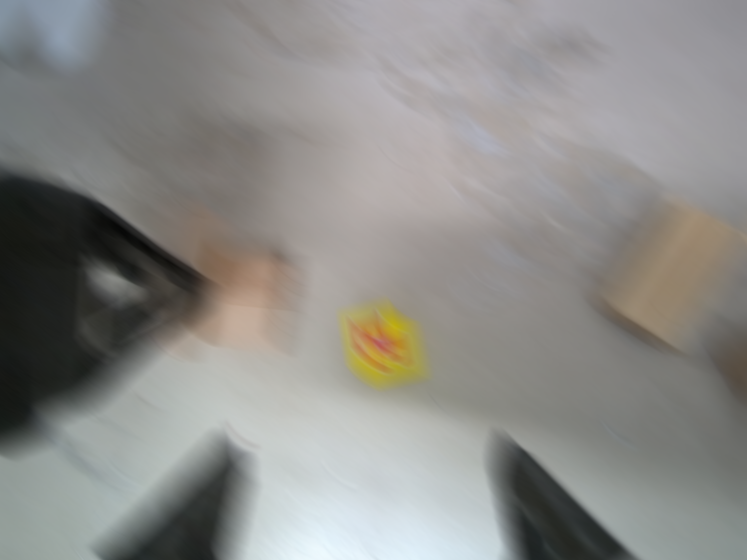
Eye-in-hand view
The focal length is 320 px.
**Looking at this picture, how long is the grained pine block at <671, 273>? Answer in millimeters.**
62mm.

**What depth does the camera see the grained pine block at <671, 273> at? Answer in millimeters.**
149mm.

